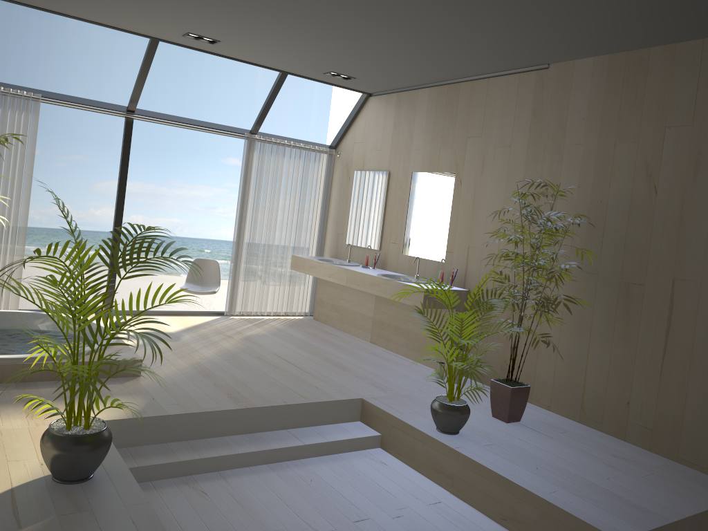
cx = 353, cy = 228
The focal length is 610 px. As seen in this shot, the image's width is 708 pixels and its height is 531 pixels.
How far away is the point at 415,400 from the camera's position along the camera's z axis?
460cm

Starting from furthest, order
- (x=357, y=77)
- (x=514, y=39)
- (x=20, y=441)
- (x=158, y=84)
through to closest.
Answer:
(x=158, y=84) > (x=357, y=77) > (x=514, y=39) > (x=20, y=441)

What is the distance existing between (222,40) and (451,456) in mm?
3994

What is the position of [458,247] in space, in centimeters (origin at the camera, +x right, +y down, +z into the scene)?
(98, 17, 574)

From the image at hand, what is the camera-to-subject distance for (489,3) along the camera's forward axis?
385cm

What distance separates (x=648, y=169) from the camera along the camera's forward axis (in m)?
4.26

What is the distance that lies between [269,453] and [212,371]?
3.72 feet

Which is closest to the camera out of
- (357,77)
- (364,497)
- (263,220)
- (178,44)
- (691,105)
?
(364,497)

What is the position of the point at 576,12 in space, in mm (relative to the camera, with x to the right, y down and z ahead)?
(1392, -1352, 3820)

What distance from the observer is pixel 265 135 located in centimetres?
716

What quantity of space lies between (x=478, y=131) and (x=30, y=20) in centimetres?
1331

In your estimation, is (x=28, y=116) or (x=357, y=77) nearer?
(x=28, y=116)

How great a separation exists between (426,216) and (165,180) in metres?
11.9

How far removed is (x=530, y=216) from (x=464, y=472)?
1.74 m

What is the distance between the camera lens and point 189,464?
11.5ft

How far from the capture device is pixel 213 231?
1699cm

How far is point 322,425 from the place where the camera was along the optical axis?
432 centimetres

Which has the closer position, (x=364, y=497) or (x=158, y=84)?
(x=364, y=497)

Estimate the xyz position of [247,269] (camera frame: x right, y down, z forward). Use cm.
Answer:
(-124, 47, 709)

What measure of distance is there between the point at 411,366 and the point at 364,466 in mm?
1827

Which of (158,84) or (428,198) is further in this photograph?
(158,84)

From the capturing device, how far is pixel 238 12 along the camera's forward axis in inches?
183

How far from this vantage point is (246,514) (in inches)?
124
